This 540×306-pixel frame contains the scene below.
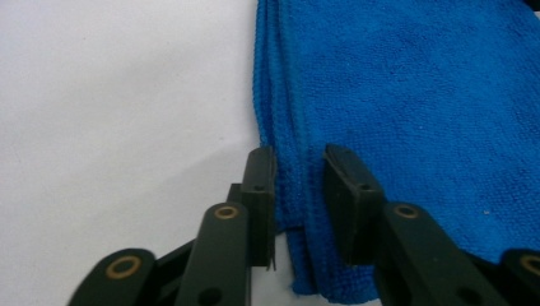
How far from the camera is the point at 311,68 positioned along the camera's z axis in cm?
12.2

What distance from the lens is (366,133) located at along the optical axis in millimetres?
108

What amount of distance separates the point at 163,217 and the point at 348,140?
0.252 feet

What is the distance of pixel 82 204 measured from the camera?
0.104 meters

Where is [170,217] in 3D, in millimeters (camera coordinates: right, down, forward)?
(-39, 25, 106)

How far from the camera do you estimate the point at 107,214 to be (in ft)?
0.342

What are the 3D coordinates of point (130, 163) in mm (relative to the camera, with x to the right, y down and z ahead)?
(-57, 4, 112)

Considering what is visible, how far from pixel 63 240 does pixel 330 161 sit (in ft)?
0.325

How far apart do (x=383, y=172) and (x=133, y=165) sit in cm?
9.8

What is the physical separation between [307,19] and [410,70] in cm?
5.5

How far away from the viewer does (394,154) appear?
105mm

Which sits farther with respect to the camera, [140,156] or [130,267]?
[140,156]

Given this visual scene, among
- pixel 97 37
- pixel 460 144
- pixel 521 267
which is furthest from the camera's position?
pixel 97 37

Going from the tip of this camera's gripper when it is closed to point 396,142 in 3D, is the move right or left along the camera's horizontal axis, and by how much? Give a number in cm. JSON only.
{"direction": "right", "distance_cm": 4.0}

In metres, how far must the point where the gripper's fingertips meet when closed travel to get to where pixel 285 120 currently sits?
0.022

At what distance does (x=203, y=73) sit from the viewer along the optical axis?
0.133 meters

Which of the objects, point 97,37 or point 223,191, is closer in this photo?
point 223,191

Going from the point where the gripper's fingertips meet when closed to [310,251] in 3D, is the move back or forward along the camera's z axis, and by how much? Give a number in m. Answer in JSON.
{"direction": "back", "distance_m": 0.027}

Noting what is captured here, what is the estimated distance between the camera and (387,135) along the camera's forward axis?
4.26 inches

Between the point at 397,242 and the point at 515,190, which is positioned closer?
the point at 397,242

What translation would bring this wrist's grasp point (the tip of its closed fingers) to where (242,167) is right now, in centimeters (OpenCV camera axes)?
(-2.1, -0.1, 0.4)

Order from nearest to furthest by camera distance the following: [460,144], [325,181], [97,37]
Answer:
[325,181] < [460,144] < [97,37]

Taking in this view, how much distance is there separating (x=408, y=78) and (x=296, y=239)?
91 millimetres

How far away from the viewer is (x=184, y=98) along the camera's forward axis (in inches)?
4.98

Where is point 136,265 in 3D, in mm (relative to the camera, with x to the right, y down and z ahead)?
(-28, 24, 58)

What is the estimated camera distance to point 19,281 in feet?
0.306

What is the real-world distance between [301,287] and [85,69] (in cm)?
13.1
